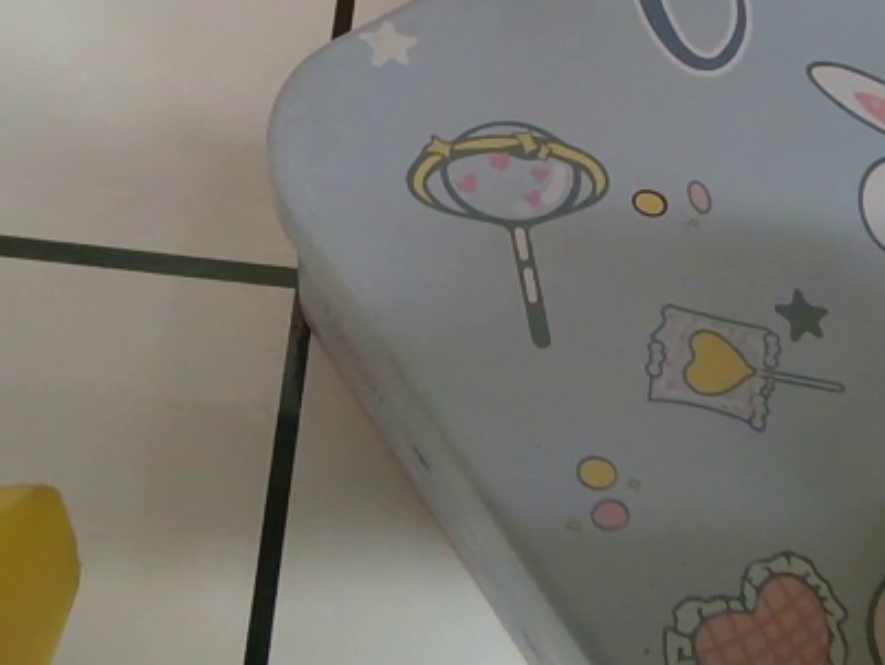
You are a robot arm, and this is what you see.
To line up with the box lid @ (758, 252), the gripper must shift right.
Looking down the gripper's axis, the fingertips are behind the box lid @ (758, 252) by 2 cm.
